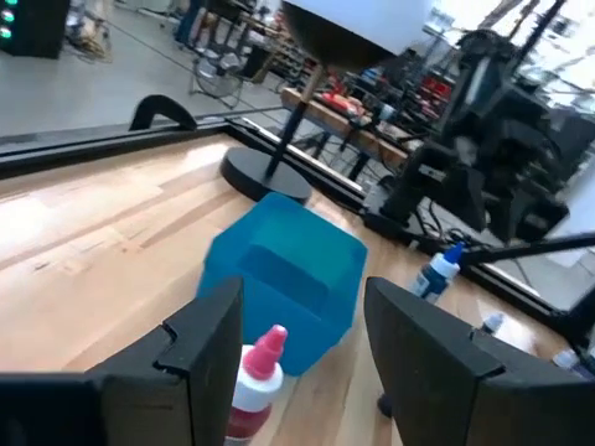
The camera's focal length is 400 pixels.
Compute the depth difference, point (524, 315) minus point (444, 340). Answer in inches.
Answer:
25.7
Point (418, 335) and point (524, 151): which of them is farther from the lens?
Answer:
point (524, 151)
Farther one, point (102, 197) or point (221, 22)?
Answer:
point (221, 22)
30in: is point (140, 213) farther than that from the camera?
Answer:
no
What is the Euclidean distance between point (102, 197) and point (221, 22) (inches)?
Answer:
197.0
Distance from point (524, 151) to point (444, 340) (inches)?
Answer:
18.8
Report the point-to-point distance between point (140, 213) and point (418, 335). Answer in inches.
Answer:
15.3
